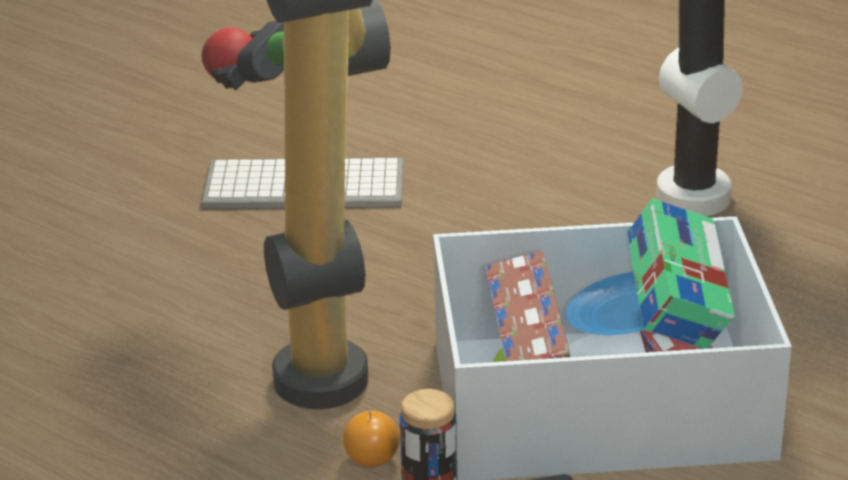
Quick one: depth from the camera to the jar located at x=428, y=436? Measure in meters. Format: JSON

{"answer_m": 2.29}

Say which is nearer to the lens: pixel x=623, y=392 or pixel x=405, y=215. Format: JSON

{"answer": "pixel x=623, y=392"}

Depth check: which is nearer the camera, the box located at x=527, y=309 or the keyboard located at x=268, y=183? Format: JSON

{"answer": "box"}

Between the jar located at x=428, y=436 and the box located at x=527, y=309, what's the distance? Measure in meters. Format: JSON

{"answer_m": 0.23}

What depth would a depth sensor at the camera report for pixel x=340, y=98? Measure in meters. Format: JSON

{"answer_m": 2.27}

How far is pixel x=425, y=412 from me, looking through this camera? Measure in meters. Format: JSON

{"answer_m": 2.29}

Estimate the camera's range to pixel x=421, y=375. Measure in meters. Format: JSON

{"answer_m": 2.57}

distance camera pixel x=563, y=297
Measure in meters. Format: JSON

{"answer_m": 2.61}

